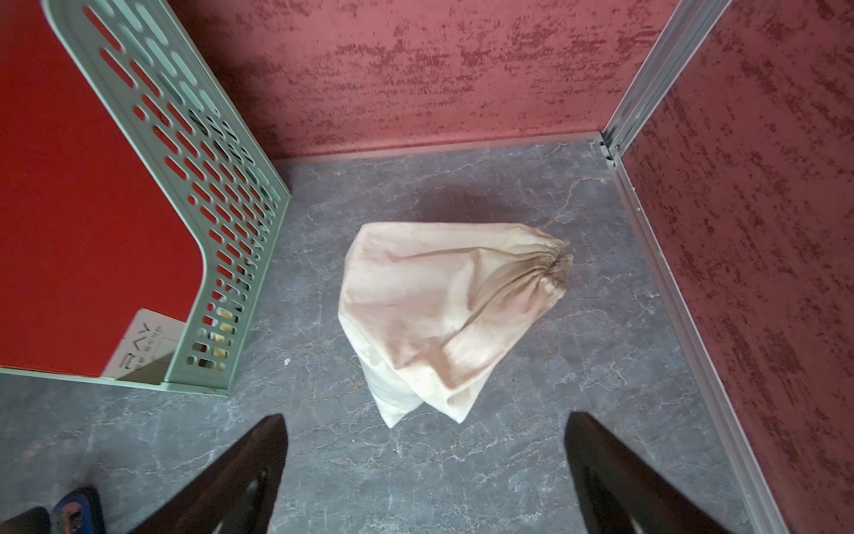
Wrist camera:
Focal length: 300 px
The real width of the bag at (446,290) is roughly 143 mm.
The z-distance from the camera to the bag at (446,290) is 256 mm.
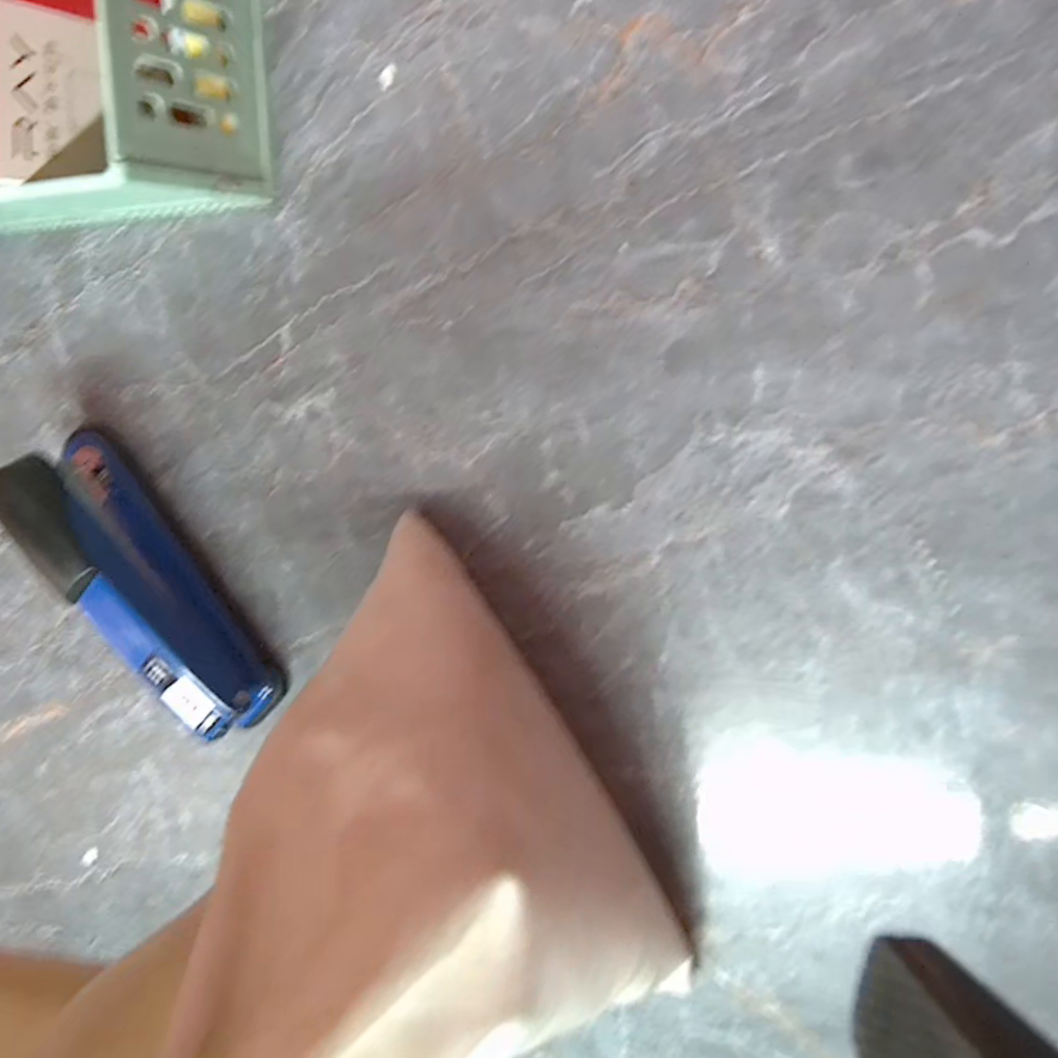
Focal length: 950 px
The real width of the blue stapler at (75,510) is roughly 52 mm.
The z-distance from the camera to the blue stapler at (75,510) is 417 mm.
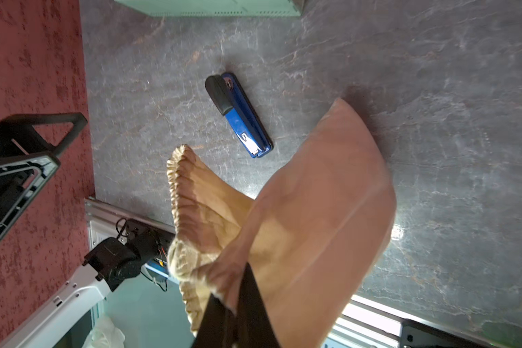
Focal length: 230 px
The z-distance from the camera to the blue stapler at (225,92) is 371 mm.
